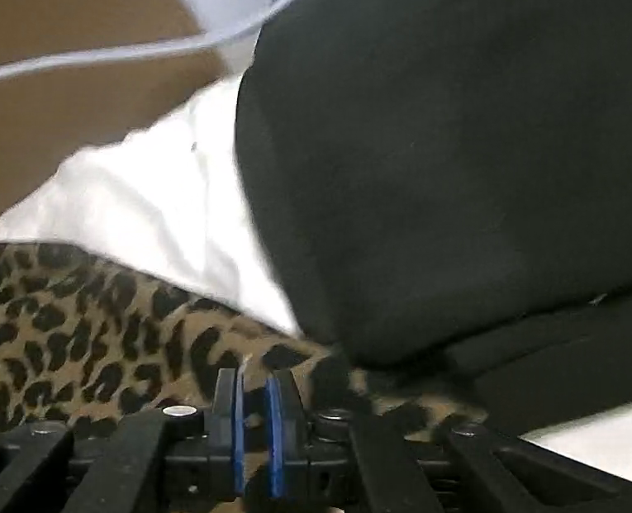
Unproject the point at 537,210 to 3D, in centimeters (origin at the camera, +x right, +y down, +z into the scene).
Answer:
(6.9, -1.4, 18.3)

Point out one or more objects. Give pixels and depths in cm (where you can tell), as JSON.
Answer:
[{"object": "black folded garment", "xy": [553, 141], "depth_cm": 19.3}, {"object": "leopard-print garment", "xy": [33, 339]}, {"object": "white bedding", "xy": [149, 207], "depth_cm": 32.4}, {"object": "white cable", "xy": [112, 55]}]

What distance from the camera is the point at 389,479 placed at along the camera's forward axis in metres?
0.075

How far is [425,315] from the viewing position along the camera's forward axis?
18.3 cm

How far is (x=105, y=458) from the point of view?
3.07 inches

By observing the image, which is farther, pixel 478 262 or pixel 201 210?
pixel 201 210

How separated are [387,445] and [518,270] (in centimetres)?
10.4

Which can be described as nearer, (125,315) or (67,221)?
(125,315)

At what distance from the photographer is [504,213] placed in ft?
0.615

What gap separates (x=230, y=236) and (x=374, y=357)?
117 millimetres

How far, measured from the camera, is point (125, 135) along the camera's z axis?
1.386 feet

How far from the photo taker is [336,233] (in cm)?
22.3

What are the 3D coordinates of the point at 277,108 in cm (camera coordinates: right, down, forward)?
(-1.8, -7.0, 28.3)

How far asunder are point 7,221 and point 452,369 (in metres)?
0.349

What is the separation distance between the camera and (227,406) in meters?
0.106

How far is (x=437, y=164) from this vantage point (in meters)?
0.211

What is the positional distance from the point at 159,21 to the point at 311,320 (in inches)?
10.22

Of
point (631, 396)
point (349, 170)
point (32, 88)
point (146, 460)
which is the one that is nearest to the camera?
point (146, 460)
